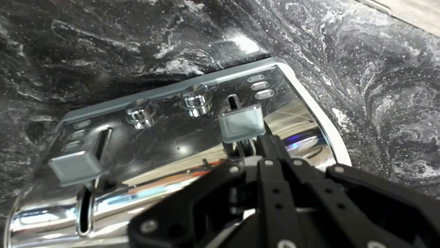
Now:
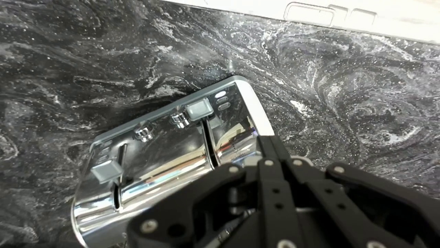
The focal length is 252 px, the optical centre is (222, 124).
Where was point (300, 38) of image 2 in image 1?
[369, 29]
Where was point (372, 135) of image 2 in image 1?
[408, 164]
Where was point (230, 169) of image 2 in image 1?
on the gripper
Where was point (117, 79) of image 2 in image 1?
[116, 37]
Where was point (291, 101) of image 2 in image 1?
[333, 109]
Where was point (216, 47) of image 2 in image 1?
[261, 19]
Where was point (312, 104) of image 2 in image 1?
[355, 117]
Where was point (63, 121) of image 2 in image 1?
[26, 84]
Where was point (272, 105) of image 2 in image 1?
hidden
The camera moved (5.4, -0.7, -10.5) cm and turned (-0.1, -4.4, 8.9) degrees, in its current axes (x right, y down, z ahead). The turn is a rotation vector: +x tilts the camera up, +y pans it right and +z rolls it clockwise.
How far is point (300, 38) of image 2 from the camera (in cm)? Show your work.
Same point in image 1: (369, 29)
Lens distortion: small
With the camera's turn undone = (369, 29) rotated by (0.1, 4.4, -8.9) degrees = (379, 0)
Parallax in x = 379 - 300 = 79 px
Pixels from centre = 379 - 222 = 157 px
Depth = (focal length * move right - pixels from centre * move ahead) / parallax = (252 * 5.4 - 157 * (-10.5)) / 79 = (1360.8 - (-1648.5)) / 79 = 3009.3 / 79 = 38.1 cm
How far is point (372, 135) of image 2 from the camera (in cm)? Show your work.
Same point in image 1: (408, 164)
Lens distortion: small
With the camera's turn undone = (408, 164) rotated by (0.1, 4.4, -8.9) degrees = (444, 133)
Parallax in x = 444 - 372 = 72 px
Pixels from centre = 444 - 222 = 222 px
Depth = (focal length * move right - pixels from centre * move ahead) / parallax = (252 * 5.4 - 222 * (-10.5)) / 72 = (1360.8 - (-2331)) / 72 = 3691.8 / 72 = 51.3 cm
